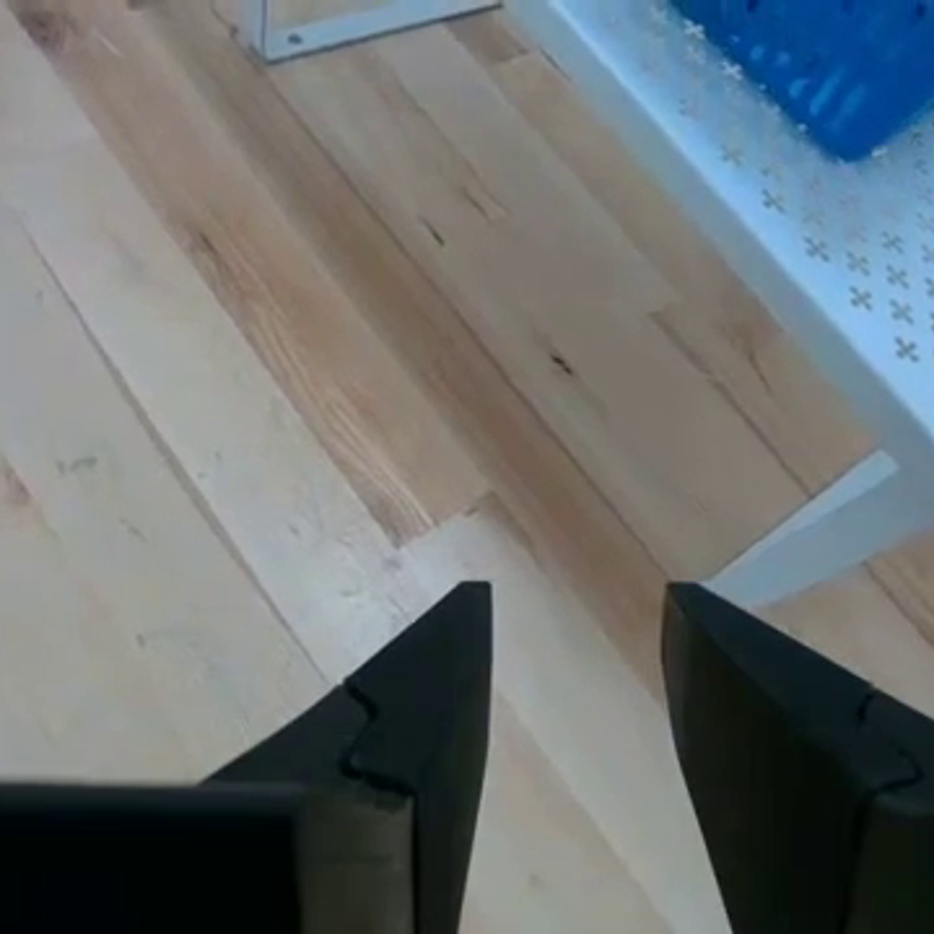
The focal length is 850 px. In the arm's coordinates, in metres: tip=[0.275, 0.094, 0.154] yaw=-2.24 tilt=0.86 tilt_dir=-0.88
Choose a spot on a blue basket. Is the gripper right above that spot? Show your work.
Blue basket: pixel (857, 63)
Spot straight below the gripper: (398, 779)
Error right in the image ≈ 0.080 m
Error up in the image ≈ 0.147 m
Image right, in the arm's axes = (cos(yaw), sin(yaw)) = (cos(-2.24), sin(-2.24)) = (-0.620, -0.784)
Image up, in the arm's axes = (-sin(yaw), cos(yaw)) = (0.784, -0.620)
Move = error right × image right + error up × image up = 0.080 × (-0.620, -0.784) + 0.147 × (0.784, -0.620) = (0.066, -0.154) m
New position = tip + move = (0.275, 0.094) + (0.066, -0.154) = (0.341, -0.060) m
Distance to move = √(0.066² + (-0.154)²) = 0.168 m
Lined up (within 0.02 m)? 0.168 ≥ 0.02, so no
